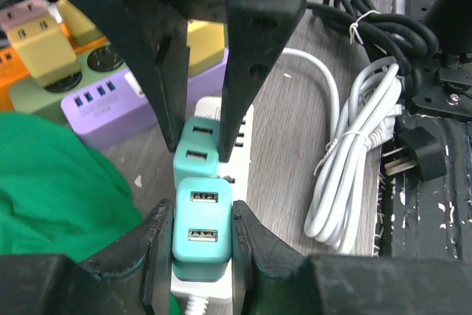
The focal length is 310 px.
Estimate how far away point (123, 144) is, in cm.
27.6
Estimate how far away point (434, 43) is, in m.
0.228
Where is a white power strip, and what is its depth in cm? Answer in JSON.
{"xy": [233, 170], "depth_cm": 22.3}
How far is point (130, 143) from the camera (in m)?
0.276
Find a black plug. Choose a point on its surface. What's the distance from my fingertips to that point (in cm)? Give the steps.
Where the fingertips would meet: pixel (200, 207), depth ≈ 14.9 cm
Black plug: pixel (421, 158), depth ≈ 22.0 cm
Forward = object depth - fingertip depth = 22.0 - 14.9 = 7.1 cm
Right of the fingertips ≈ 16.1 cm
Down from the fingertips ≈ -2.7 cm
Distance = sqrt(forward^2 + right^2 + down^2) = sqrt(7.1^2 + 16.1^2 + (-2.7)^2) = 17.8 cm
